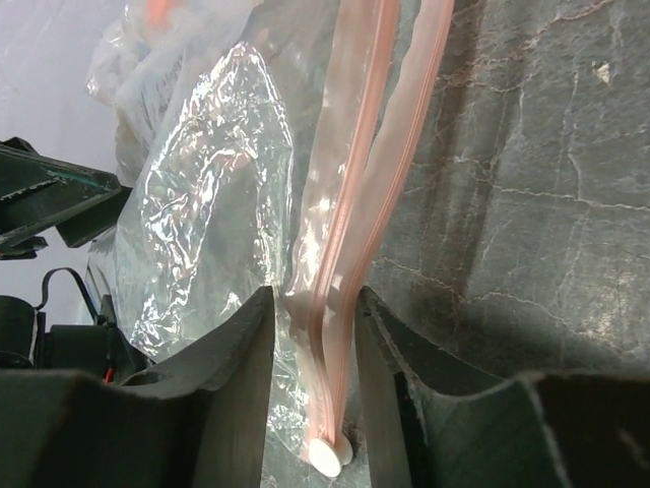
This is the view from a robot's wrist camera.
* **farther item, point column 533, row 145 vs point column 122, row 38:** Point column 122, row 38
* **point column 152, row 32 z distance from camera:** 406mm
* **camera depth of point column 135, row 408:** 42mm
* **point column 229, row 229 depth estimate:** 270mm
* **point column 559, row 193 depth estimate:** 116mm
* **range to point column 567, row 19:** 120mm
